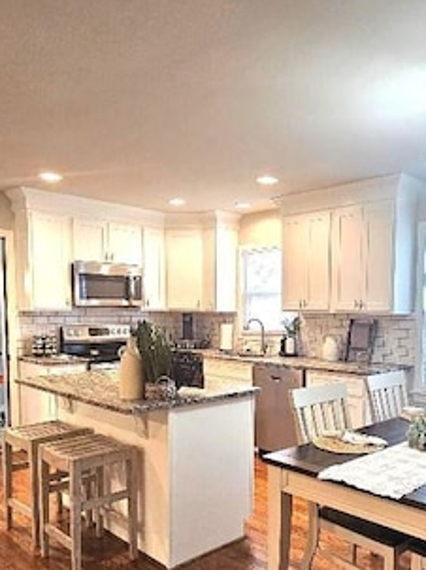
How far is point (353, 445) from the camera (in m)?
2.348
